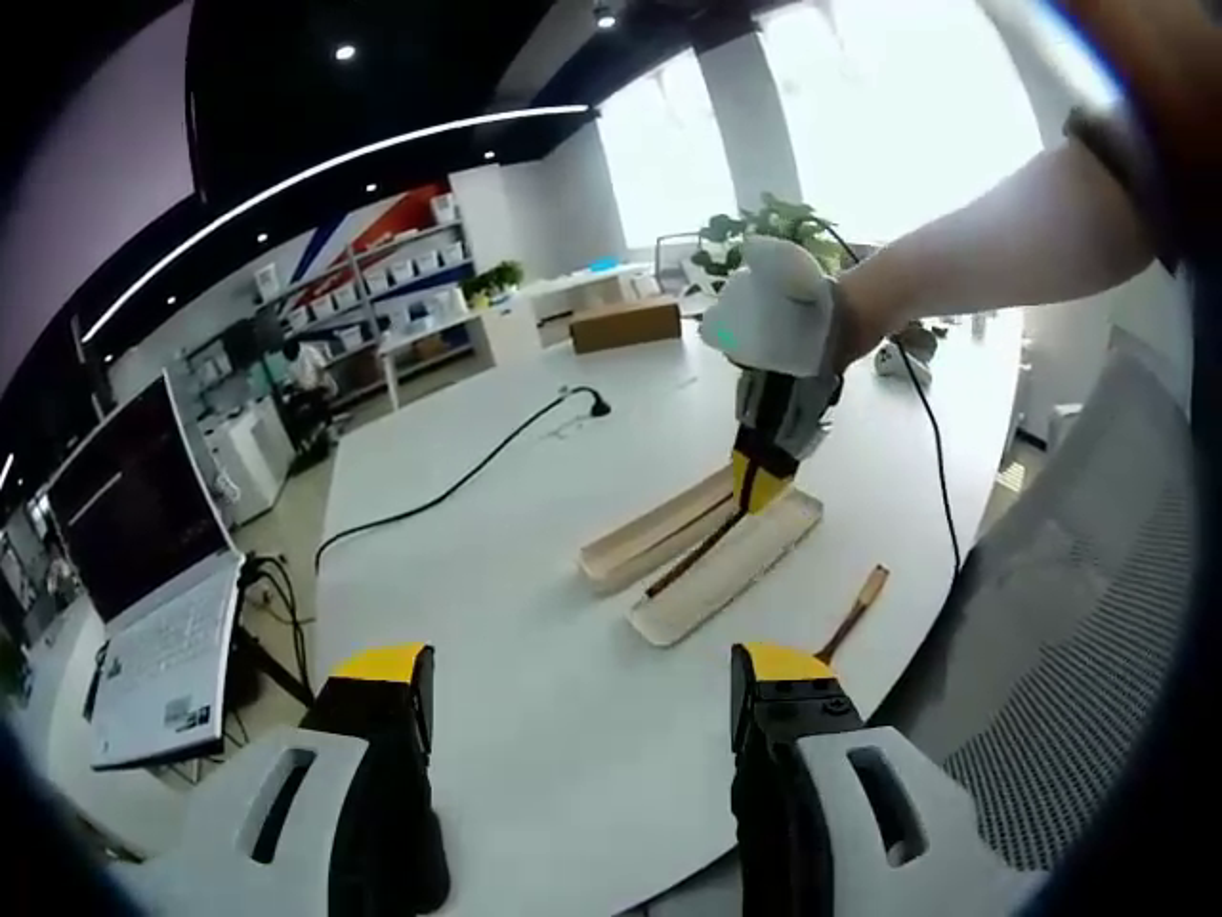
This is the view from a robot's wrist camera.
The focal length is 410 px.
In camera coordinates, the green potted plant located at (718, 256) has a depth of 96.5 cm.
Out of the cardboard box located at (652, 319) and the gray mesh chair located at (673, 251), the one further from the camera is the gray mesh chair.
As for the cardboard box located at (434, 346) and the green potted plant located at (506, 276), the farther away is the cardboard box.
